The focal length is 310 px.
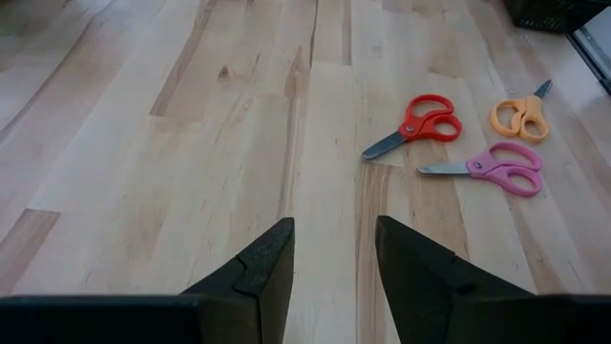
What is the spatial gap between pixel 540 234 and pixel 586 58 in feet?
1.076

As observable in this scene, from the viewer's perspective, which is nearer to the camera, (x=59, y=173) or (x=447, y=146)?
(x=59, y=173)

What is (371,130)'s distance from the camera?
279 millimetres

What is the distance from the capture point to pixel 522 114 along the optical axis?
0.315 meters

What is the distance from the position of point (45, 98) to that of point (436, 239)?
0.328 meters

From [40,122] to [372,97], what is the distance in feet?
0.922

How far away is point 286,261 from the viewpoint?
0.283ft

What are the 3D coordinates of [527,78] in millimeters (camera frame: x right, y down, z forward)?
(261, -114, 365)

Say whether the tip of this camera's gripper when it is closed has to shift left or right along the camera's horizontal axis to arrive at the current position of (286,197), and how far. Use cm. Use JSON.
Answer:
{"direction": "left", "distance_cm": 2.6}

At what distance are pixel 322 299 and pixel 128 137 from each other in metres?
0.189

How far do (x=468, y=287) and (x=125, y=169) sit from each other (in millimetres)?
232

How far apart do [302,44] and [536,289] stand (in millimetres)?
305

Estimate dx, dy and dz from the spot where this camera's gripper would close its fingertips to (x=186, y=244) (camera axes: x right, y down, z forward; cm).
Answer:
(-8.8, 2.5, 8.9)

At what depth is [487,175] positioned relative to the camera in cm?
26.1

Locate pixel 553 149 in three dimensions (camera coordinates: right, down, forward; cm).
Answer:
(24.0, -2.5, 30.0)

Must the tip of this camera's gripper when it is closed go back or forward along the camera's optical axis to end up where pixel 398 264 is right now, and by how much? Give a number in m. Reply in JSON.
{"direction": "back", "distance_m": 0.025}

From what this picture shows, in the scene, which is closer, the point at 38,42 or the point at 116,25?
the point at 38,42

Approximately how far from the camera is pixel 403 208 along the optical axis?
0.236 metres

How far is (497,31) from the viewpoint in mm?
423

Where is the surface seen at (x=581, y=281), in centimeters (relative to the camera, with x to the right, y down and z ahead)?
(19.9, 7.7, 22.2)

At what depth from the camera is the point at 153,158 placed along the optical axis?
0.231 m

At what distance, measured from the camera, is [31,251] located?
183 mm

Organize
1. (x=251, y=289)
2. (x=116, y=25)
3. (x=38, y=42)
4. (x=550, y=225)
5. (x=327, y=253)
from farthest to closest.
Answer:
(x=116, y=25)
(x=38, y=42)
(x=550, y=225)
(x=327, y=253)
(x=251, y=289)

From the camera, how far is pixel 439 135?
280mm

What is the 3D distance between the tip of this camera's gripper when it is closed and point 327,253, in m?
0.104

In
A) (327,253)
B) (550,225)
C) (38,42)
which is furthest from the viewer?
(38,42)

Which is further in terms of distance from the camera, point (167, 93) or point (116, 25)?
point (116, 25)
